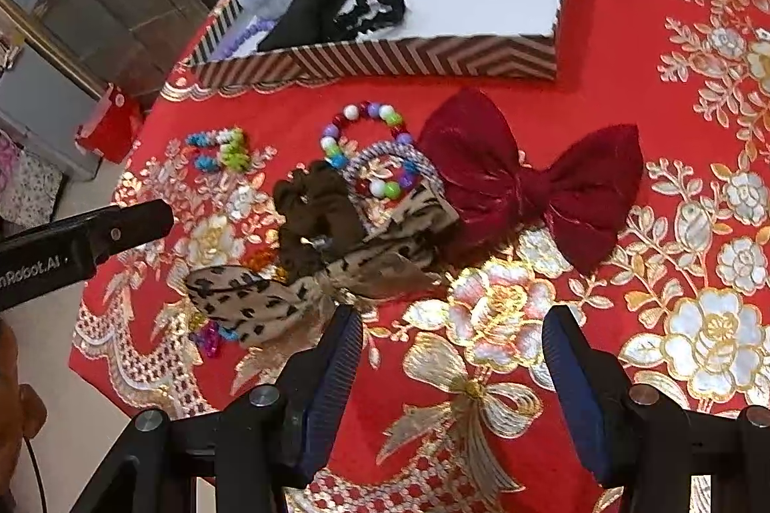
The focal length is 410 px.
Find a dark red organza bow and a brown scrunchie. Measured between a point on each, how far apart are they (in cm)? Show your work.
Dark red organza bow: at (584, 196), depth ≈ 17.6 cm
Brown scrunchie: at (317, 208), depth ≈ 21.3 cm
Difference across the image ≈ 13.0 cm
Depth difference = 21.3 - 17.6 = 3.7 cm
Distance = sqrt(difference across the image^2 + depth difference^2) = sqrt(13.0^2 + 3.7^2) = 13.5 cm
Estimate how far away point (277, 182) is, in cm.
22.8
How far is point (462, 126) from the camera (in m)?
0.193
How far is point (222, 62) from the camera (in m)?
0.289
